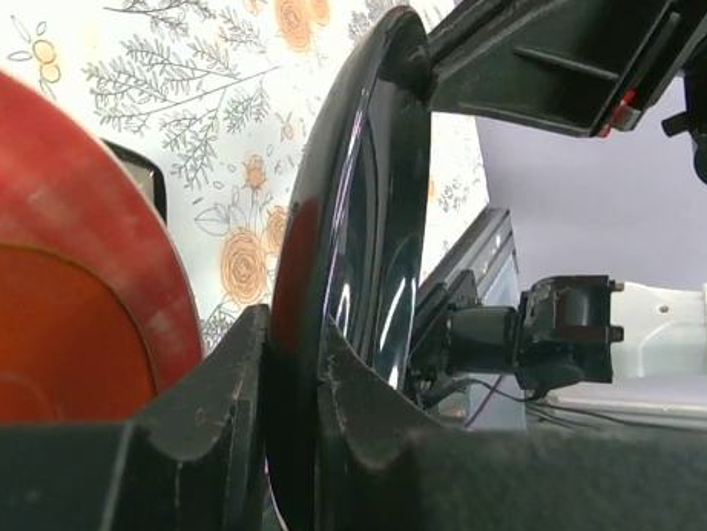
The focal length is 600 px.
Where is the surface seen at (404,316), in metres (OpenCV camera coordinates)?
(0.018, 0.019, 0.223)

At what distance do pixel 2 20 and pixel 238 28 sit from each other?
147mm

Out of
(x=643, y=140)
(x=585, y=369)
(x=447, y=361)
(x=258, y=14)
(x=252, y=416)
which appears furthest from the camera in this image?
(x=643, y=140)

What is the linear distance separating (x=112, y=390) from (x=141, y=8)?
175 mm

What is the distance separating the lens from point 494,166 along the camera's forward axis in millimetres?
793

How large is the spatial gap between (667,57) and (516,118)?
2.38 inches

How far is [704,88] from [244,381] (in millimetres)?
277

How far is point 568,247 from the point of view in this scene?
0.812m

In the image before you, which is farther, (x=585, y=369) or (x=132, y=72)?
(x=585, y=369)

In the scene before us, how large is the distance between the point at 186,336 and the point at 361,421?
16.3cm

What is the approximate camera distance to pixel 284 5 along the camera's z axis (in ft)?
1.224

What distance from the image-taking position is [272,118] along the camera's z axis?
353mm

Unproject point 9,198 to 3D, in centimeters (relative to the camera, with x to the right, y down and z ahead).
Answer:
(-10.8, -2.1, 17.8)

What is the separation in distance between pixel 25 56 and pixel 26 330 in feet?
0.357

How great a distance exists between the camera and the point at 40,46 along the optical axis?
21.7 cm

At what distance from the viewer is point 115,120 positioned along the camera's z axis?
24.8cm

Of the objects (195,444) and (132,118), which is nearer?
(195,444)

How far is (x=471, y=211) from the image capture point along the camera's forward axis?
693 mm

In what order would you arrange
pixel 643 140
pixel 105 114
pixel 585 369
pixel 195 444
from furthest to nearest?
pixel 643 140 → pixel 585 369 → pixel 105 114 → pixel 195 444

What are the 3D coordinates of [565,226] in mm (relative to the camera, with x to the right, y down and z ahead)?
(270, -51, 800)

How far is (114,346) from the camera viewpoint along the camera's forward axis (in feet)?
0.648

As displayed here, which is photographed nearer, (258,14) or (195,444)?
(195,444)

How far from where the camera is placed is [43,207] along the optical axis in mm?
187
